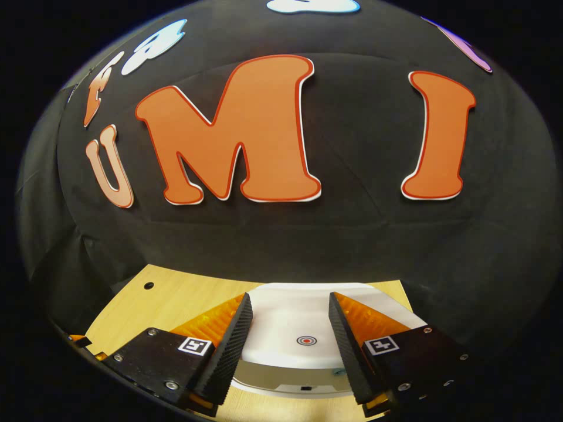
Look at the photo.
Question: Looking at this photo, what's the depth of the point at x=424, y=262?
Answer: 402 mm

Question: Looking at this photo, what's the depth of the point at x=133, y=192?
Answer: 403 mm

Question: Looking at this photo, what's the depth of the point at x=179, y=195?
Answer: 373 mm

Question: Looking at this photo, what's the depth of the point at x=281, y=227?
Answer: 394 mm

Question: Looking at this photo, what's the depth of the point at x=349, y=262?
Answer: 448 mm

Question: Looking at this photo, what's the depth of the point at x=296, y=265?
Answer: 489 mm

